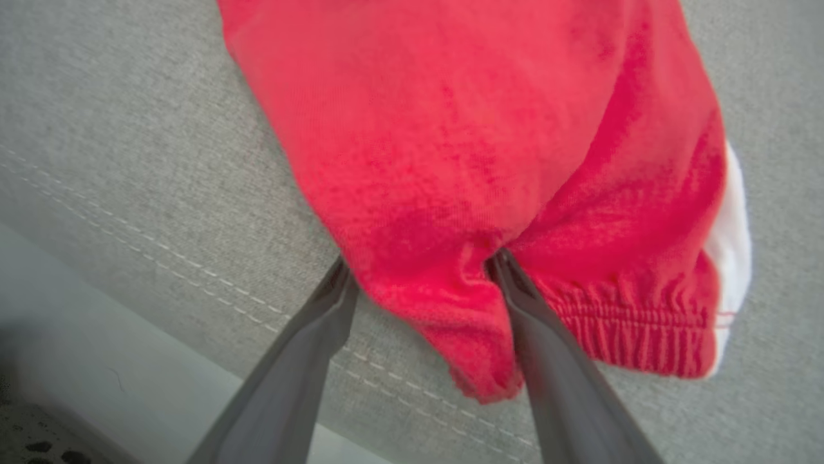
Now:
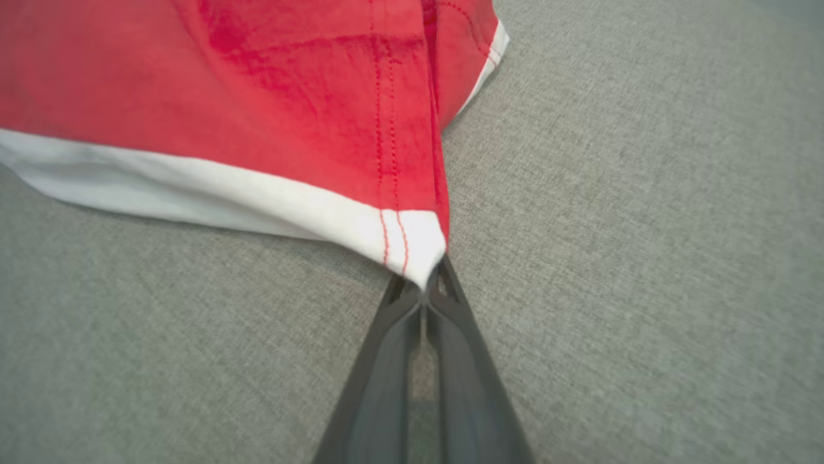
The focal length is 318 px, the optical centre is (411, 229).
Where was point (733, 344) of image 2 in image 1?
out of view
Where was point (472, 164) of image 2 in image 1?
out of view
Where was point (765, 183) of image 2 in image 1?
out of view
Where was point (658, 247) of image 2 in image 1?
out of view
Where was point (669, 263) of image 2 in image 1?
out of view
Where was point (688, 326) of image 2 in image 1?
out of view
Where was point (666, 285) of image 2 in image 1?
out of view
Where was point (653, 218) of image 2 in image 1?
out of view
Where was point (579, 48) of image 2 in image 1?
out of view
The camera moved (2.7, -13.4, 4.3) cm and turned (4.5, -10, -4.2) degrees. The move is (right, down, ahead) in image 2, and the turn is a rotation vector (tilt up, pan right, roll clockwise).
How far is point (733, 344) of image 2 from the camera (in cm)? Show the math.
Same point in image 1: out of view, so can't triangulate
Depth: about 8.2 cm
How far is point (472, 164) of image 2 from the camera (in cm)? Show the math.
Same point in image 1: out of view, so can't triangulate
Depth: about 10.9 cm
